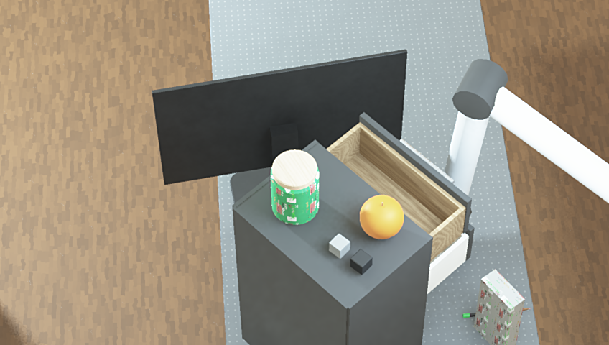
Query: how far apart the jar at column 294, row 187 and the block at column 361, row 261
Result: I'd say 0.18 m.
Query: Which object, the jar at column 294, row 187 or the surface at column 537, row 311, has more distance to the camera?
Result: I think the surface at column 537, row 311.
Query: The surface at column 228, row 214 or the cube at column 339, row 246, farther from camera?
Result: The farther one is the surface at column 228, row 214.
Query: What's nearer the camera in this picture, the box at column 498, row 310 or the surface at column 216, row 341?
Result: The box at column 498, row 310 is nearer.
Query: Find the depth of the surface at column 437, row 77.
Result: The depth is 3.84 m.
Query: Say the depth of the block at column 361, row 261.
Result: About 2.95 m.
Query: How much distance lies between the surface at column 216, row 341 and the box at column 498, row 310, point to point?
Result: roughly 1.22 m
